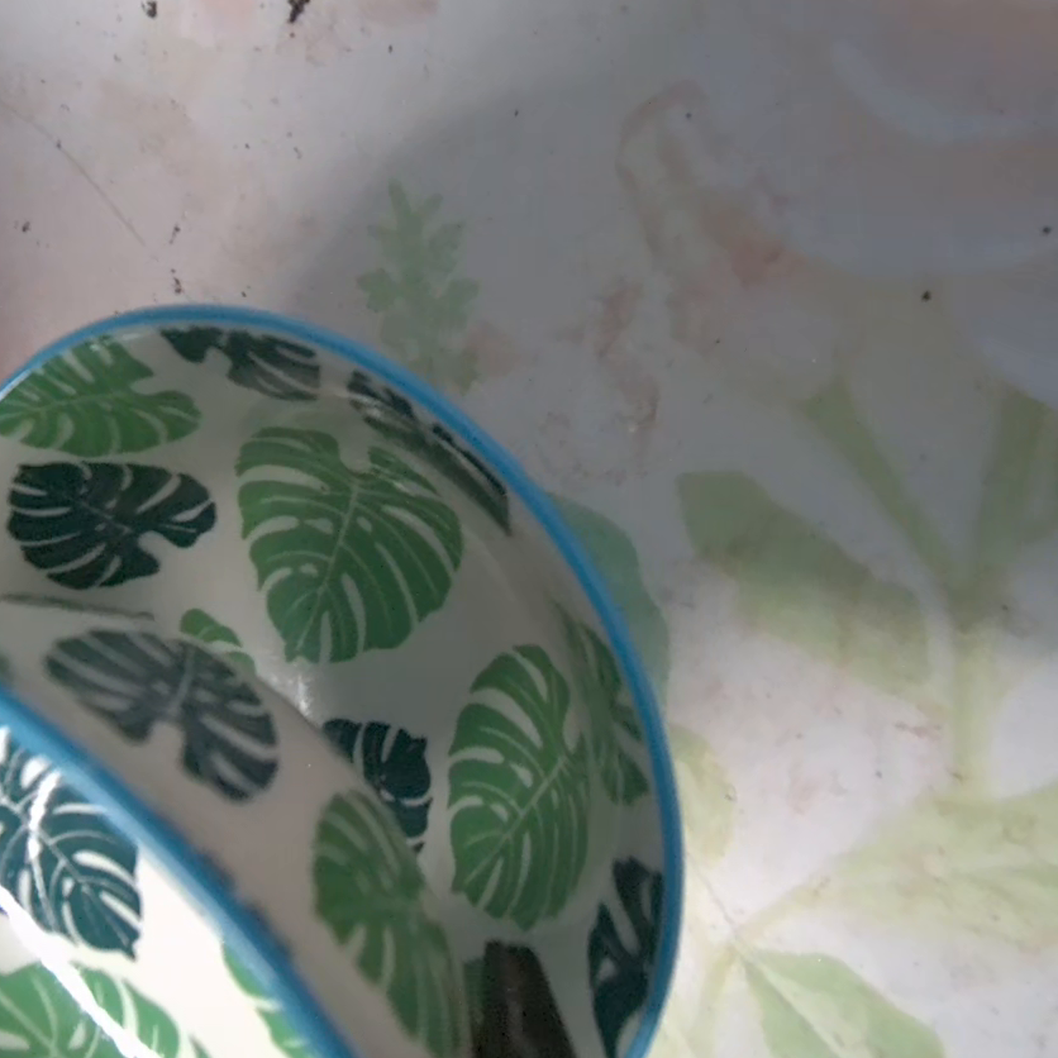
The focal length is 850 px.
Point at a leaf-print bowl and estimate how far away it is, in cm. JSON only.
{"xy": [211, 472], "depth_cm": 14.4}
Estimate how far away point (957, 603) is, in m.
0.13
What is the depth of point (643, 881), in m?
0.10
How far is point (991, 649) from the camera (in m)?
0.13
